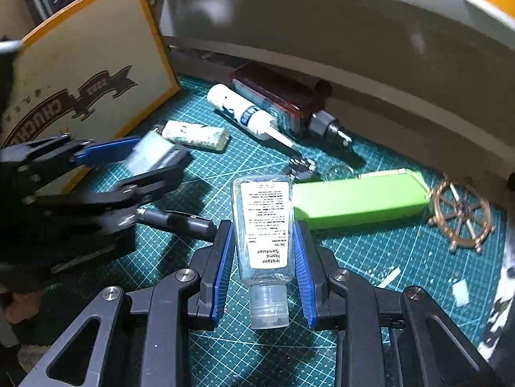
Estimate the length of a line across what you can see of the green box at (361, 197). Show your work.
True size: about 3.0 cm
Opposite edges: (358, 177), (365, 223)
Size in pixels = sqrt((365 - 358)^2 + (223 - 177)^2) = 47 px
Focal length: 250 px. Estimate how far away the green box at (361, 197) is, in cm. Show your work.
Depth = focal length * true size / size in pixels = 250 * 3.0 / 47 = 16.0 cm
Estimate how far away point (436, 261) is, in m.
0.133
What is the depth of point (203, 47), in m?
0.317
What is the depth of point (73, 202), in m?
0.100
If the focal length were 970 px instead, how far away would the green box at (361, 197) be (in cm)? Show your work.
Depth = focal length * true size / size in pixels = 970 * 3.0 / 47 = 61.9 cm
